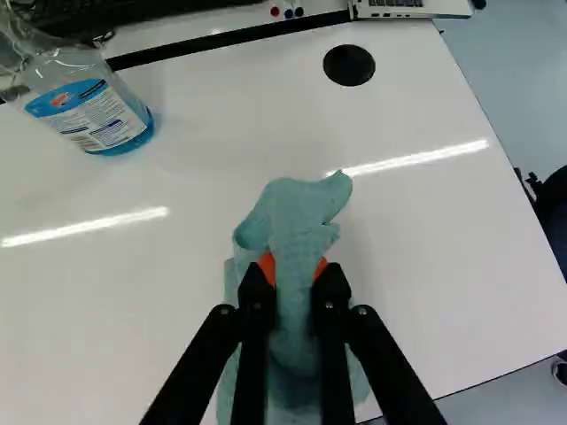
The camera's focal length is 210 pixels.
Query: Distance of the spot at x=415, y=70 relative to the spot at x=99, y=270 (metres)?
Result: about 0.586 m
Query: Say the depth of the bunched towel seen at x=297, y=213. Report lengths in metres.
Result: about 0.138 m
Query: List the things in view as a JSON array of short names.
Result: ["teal cloth", "black gripper fingers", "clear bottle of blue liquid", "white table", "round black disc in the table", "red, blue and black round pieces", "part of a keyboard-like device"]
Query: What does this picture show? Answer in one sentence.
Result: A two-fingered gripper is holding a bunched teal cloth over a glossy white table, with a bottle of blue liquid standing nearby.
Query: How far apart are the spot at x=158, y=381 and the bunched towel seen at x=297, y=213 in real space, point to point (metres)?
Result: about 0.283 m
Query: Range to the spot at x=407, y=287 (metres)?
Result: about 0.281 m
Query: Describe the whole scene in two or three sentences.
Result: The camera looks down at a shiny white tabletop that reflects strips of light, where a black gripper with orange-red parts pinches a teal cloth. A clear bottle with a blue label and blue liquid stands at the upper left, and a round black disc is set in the table toward the upper right. Along the far edge are a dark strip, a few small coloured round pieces and part of a device with keys.
